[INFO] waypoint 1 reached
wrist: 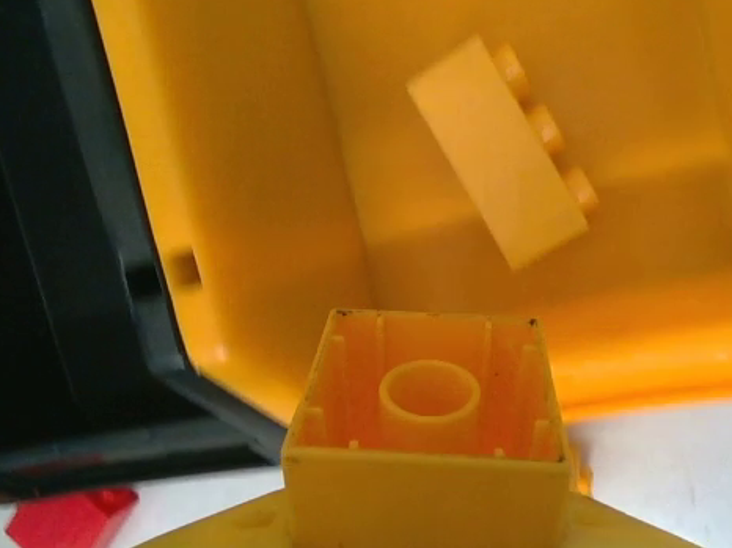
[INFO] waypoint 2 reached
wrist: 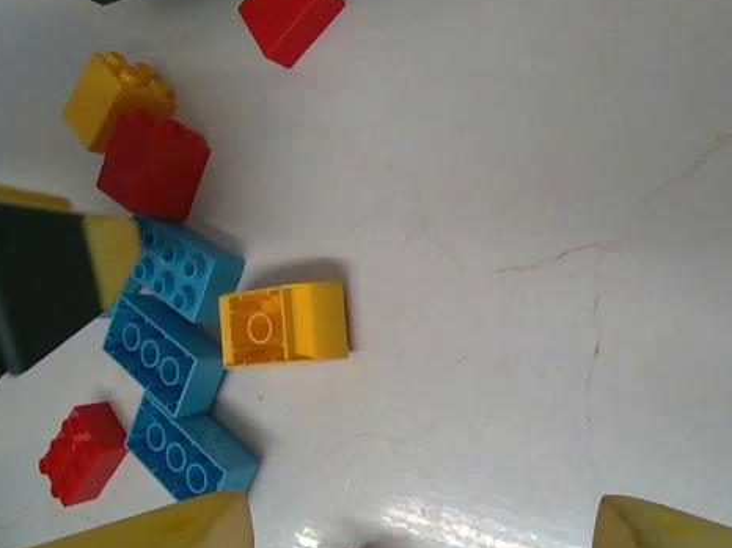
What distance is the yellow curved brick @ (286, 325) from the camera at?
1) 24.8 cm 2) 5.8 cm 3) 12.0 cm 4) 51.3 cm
1
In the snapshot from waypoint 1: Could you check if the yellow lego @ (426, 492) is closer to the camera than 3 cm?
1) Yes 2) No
2
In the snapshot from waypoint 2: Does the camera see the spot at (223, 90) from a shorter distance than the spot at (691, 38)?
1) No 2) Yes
1
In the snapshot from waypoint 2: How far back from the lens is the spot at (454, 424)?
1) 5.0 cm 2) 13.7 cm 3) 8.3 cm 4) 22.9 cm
4
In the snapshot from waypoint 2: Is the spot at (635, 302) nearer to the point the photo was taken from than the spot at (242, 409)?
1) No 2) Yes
2
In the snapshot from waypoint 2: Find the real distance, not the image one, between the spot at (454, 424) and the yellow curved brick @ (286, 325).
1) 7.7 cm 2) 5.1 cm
1
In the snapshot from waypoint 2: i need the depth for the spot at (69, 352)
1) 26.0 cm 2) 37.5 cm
2
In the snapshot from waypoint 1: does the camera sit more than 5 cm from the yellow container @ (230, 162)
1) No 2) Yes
2
